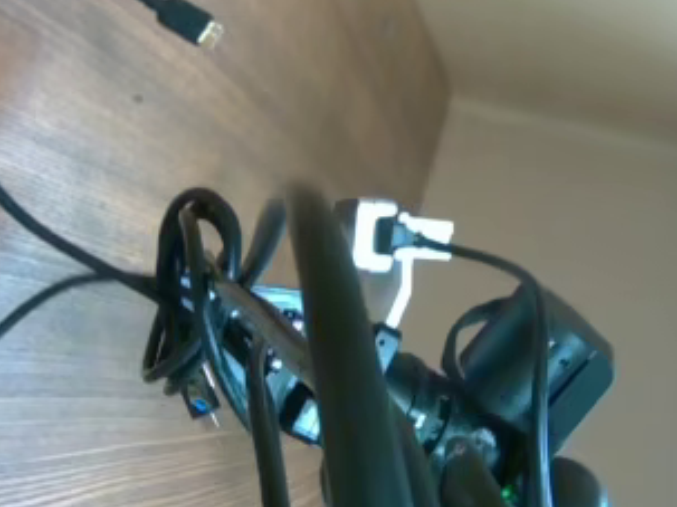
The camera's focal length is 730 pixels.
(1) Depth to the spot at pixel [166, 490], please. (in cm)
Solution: Approximately 61.1 cm
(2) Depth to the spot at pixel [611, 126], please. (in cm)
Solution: Approximately 100.6 cm
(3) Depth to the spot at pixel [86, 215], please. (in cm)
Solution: Approximately 43.4 cm
